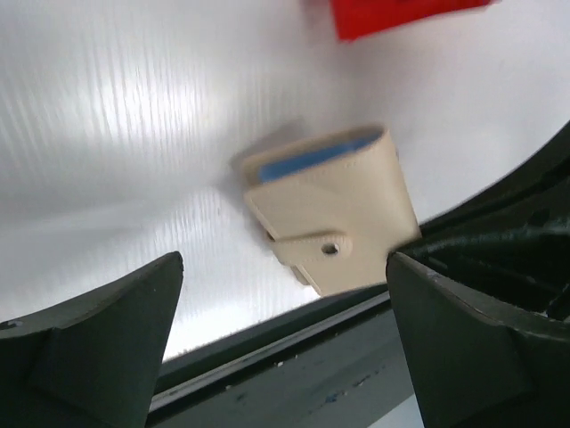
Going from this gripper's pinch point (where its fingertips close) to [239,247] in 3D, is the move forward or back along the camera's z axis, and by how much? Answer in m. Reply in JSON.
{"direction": "forward", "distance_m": 0.054}

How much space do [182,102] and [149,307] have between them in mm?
97

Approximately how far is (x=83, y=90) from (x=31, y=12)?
28 mm

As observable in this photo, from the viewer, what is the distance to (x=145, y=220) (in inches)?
6.67

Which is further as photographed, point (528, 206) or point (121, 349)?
point (528, 206)

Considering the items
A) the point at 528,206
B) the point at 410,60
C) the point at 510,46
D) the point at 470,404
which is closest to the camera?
the point at 470,404

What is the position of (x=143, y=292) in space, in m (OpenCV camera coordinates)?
(-0.043, 0.022, 0.110)

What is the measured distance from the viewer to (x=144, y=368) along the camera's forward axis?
0.366 feet

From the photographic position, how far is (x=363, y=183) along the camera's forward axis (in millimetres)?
162

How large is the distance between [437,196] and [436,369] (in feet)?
0.780

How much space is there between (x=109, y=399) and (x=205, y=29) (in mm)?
152

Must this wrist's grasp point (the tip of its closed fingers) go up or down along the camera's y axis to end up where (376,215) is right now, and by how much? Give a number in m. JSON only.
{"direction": "up", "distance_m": 0.021}

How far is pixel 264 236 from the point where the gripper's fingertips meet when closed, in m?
0.061

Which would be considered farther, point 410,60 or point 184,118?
point 410,60

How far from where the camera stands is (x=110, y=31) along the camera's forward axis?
13.9cm

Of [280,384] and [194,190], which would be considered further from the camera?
[280,384]

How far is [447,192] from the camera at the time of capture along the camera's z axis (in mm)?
315

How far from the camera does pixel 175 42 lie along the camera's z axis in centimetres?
15.4

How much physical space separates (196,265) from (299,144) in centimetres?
8.5

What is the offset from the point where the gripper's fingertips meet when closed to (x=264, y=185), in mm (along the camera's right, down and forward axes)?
(-6, -36, 24)

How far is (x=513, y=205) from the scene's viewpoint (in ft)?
0.525

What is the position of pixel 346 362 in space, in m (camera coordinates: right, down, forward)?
(0.055, 0.116, 0.291)

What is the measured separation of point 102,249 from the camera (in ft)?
0.531

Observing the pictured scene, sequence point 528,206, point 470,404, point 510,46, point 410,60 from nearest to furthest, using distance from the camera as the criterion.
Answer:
point 470,404 → point 528,206 → point 410,60 → point 510,46

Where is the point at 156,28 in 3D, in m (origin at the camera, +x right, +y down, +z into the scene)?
(-0.053, -0.084, 0.148)

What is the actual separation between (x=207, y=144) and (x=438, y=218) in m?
0.130

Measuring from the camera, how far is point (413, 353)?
0.386 feet
